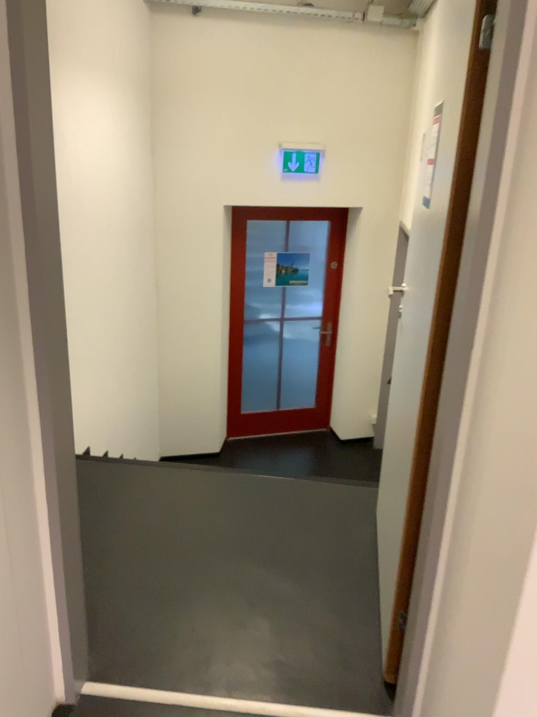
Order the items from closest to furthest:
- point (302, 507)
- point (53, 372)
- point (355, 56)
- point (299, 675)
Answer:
point (53, 372)
point (299, 675)
point (302, 507)
point (355, 56)

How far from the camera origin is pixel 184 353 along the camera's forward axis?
4.75 meters

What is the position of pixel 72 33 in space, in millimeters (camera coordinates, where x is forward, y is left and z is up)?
(2674, 868, 1411)

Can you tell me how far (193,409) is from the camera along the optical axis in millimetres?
4938

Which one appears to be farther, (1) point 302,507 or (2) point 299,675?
(1) point 302,507

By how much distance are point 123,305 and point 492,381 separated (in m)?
3.03

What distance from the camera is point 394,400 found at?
80.0 inches

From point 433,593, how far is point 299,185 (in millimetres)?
3696

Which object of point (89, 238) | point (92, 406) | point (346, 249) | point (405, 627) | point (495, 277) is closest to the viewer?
point (495, 277)

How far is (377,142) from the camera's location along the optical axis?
467 cm

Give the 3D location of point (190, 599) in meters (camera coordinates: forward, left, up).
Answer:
(2.09, 0.27, -0.86)

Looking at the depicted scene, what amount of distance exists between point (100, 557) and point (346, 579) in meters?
0.93

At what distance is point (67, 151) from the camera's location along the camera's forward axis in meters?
2.84

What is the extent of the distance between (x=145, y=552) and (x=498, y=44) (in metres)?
2.02

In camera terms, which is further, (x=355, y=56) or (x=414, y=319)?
(x=355, y=56)

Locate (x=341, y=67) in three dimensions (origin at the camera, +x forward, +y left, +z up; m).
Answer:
(4.41, -0.54, 2.08)

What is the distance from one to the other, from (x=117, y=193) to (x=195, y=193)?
88cm

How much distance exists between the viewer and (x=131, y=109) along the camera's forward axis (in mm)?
3766

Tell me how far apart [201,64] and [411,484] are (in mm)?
3534

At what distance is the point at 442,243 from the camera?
1.43 m

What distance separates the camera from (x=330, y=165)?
4637mm

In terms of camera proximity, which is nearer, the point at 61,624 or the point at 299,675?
the point at 61,624

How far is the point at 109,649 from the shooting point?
1.87 metres
